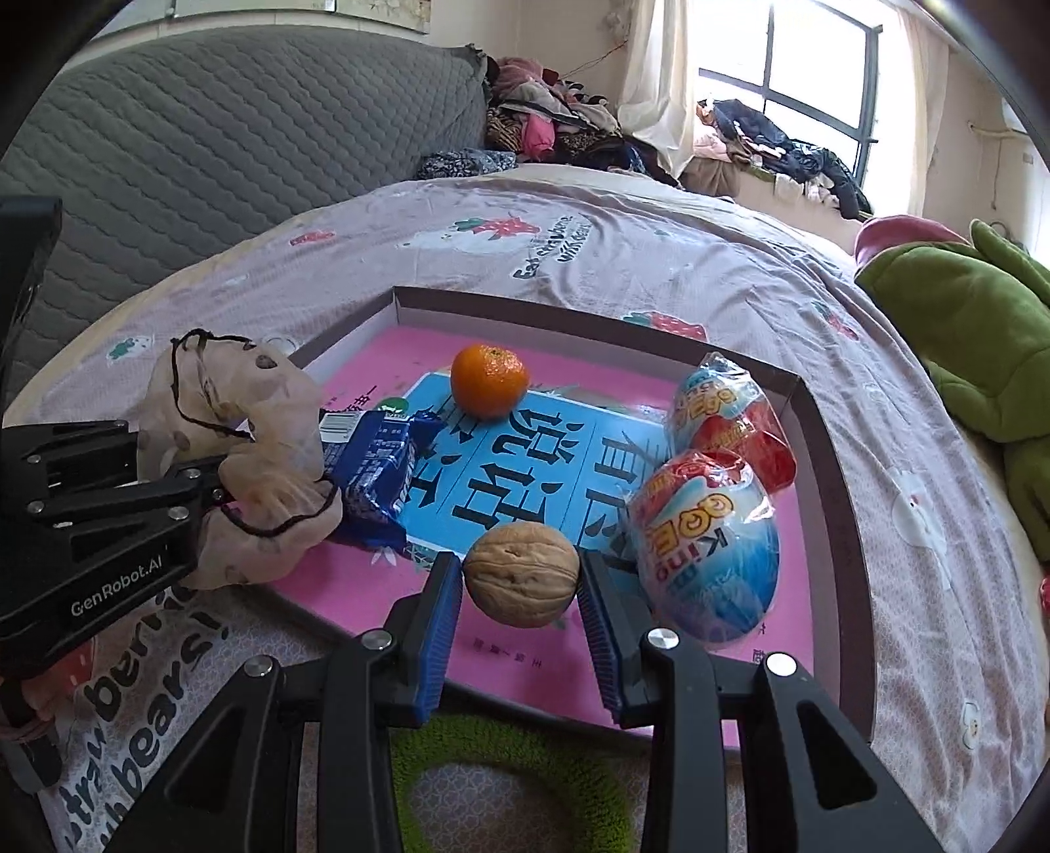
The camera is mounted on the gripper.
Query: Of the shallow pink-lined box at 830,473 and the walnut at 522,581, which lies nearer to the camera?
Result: the walnut
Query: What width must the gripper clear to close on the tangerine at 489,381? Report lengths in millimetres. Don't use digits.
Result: forty millimetres
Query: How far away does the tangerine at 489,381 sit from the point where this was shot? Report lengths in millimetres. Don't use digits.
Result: one hundred ninety-five millimetres
